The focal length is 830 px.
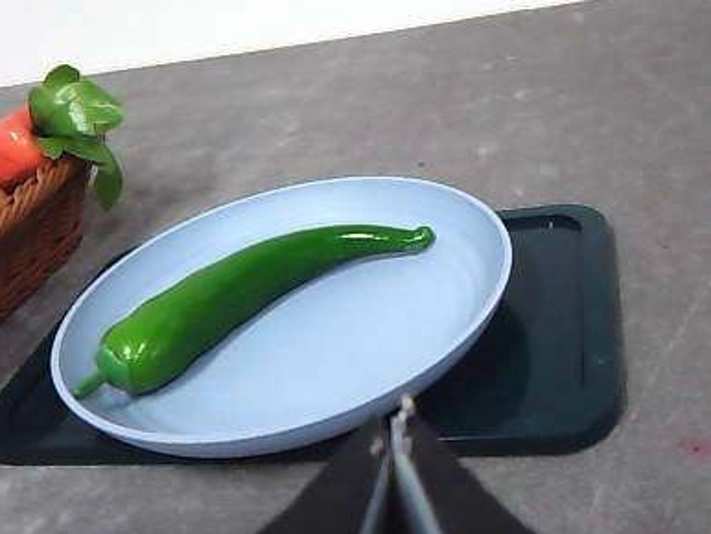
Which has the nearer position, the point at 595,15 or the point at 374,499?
the point at 374,499

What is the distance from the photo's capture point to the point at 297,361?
1.169 ft

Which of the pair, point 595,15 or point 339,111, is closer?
point 339,111

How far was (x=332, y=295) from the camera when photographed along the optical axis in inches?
15.52

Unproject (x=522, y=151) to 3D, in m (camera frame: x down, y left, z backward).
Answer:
(-0.068, -0.099, -0.488)

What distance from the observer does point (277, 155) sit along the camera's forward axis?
563 millimetres

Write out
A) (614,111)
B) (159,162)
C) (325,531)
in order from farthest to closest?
(159,162), (614,111), (325,531)

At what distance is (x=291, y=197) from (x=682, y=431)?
0.768ft

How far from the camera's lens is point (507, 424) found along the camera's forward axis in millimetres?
296

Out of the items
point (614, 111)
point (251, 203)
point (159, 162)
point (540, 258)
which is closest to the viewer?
point (540, 258)

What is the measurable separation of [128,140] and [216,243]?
0.852 feet

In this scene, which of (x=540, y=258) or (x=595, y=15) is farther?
(x=595, y=15)

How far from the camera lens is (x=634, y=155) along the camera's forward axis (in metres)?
0.45

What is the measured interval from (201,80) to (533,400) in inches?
20.67

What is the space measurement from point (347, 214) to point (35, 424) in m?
0.18

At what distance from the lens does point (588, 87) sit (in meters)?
0.54

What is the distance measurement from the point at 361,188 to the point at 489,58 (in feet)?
0.84

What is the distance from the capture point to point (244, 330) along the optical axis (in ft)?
1.26

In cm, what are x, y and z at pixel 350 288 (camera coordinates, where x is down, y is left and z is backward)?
(1.0, 0.2, -39.7)

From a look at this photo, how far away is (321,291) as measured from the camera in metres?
0.40

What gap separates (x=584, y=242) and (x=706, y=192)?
2.90 inches

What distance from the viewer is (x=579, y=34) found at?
2.082 feet

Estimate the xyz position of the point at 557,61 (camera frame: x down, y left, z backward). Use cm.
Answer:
(-14.8, -14.6, -59.6)
